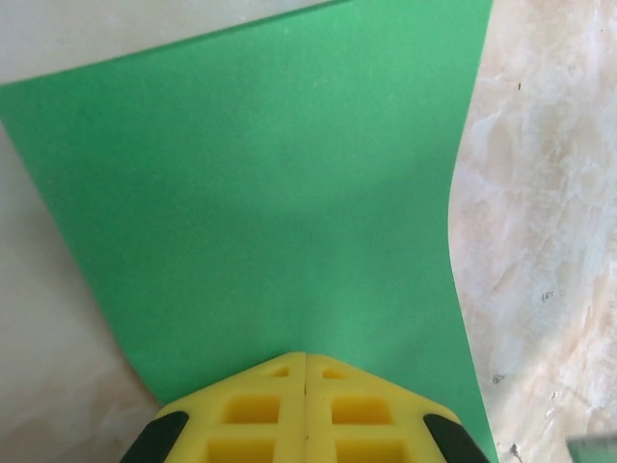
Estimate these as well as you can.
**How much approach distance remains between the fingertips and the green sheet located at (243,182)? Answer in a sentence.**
The green sheet located at (243,182) lies ahead of the gripper tips, along the gripper axis, by 0.6 cm.

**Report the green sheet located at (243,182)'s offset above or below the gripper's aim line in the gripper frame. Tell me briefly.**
It's 4.7 cm up in the gripper's frame.

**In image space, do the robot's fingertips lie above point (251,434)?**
Yes.

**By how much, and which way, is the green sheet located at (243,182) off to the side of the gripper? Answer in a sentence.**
The lateral shift required before the jaws line up with the green sheet located at (243,182) is 1.3 cm left.

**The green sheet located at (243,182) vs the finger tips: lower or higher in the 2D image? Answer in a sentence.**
In the 2D image, the green sheet located at (243,182) appears higher than the finger tips.

